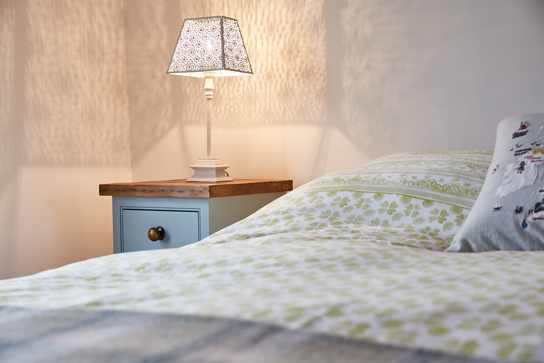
In actual size, the bigger of the lamp stem at (208, 101) and the white table lamp at (208, 63) is the white table lamp.
The real width of the white table lamp at (208, 63) is roughly 0.23 m.
In camera coordinates, the wooden tabletop at (195, 189) has a depth of 2.17 m.
